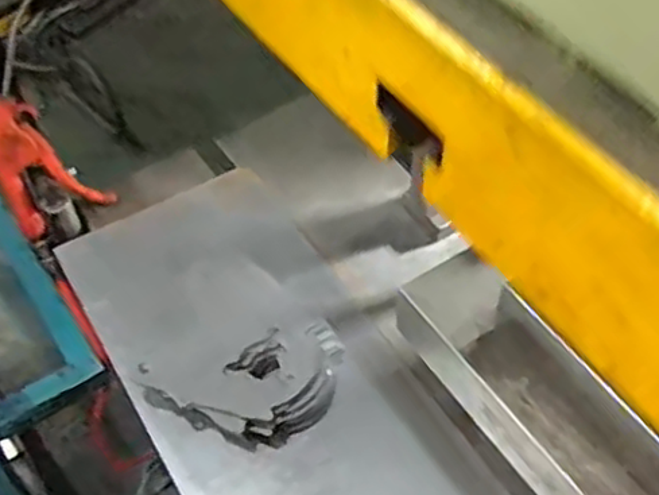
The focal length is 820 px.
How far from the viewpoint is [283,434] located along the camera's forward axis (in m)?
0.642

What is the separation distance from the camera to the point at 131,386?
657 millimetres

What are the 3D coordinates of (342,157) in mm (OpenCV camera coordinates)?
(15, -94, 846)

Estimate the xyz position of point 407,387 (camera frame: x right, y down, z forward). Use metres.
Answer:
(0.066, 0.115, 0.680)

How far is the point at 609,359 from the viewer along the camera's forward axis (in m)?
0.265

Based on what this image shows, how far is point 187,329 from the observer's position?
667 mm

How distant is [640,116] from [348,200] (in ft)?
1.911

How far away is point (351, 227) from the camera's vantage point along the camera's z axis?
81.2 centimetres

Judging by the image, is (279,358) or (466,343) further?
(279,358)

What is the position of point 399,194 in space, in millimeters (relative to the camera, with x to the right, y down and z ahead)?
(71, -53, 814)

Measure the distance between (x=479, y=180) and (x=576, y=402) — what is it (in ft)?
0.873

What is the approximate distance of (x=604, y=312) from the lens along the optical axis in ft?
0.829

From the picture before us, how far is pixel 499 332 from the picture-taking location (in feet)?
1.715

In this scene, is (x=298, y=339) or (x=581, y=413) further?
(x=298, y=339)

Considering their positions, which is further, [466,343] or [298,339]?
[298,339]

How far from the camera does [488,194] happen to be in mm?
279

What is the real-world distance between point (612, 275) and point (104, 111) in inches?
91.62

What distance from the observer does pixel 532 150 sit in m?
0.244

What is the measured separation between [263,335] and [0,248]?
1530mm

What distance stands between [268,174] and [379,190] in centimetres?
11.5

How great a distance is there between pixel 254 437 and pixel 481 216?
1.297 feet
